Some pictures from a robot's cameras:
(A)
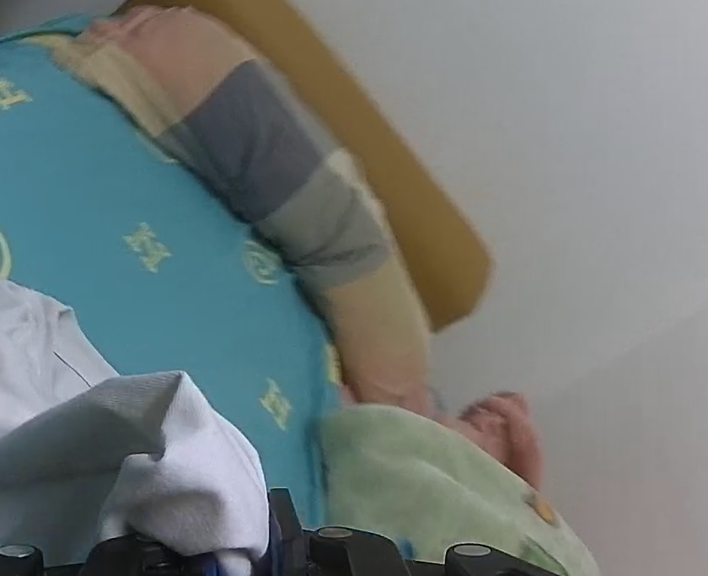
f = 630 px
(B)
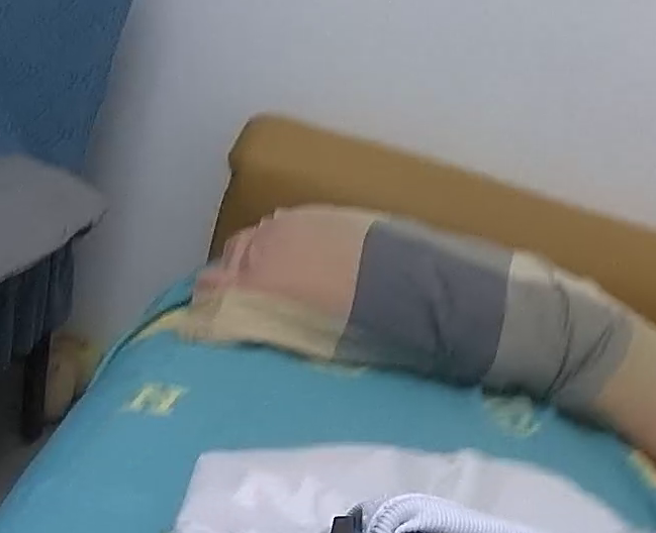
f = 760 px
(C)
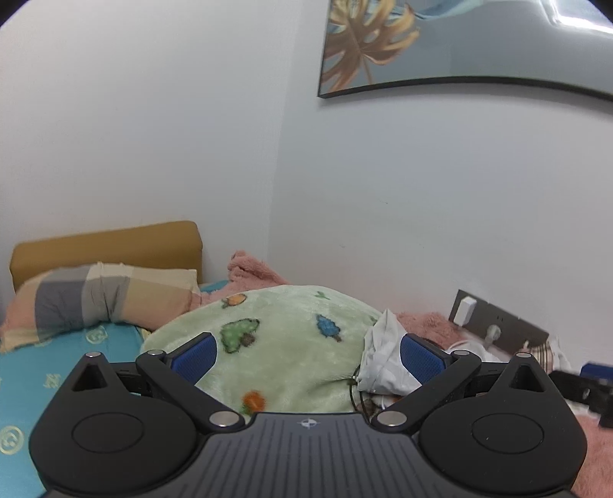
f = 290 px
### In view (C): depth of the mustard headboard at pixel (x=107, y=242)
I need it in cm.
90.4

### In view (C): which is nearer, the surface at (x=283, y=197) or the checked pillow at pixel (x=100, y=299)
checked pillow at pixel (x=100, y=299)

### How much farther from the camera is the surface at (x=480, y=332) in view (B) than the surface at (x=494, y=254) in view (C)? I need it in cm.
22.6

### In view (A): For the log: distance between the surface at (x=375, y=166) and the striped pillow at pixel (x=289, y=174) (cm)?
34.4

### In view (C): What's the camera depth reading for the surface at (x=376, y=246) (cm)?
84.5

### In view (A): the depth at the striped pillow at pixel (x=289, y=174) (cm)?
76.4

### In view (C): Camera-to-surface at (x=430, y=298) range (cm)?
70.5

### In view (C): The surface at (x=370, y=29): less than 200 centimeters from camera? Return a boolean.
True

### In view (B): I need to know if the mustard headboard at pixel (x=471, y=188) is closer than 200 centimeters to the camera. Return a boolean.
True

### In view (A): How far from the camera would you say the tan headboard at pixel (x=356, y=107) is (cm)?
106.4

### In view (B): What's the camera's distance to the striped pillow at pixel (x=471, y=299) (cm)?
79.0

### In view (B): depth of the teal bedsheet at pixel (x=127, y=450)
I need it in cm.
52.9

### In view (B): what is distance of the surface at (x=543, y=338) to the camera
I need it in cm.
78.2

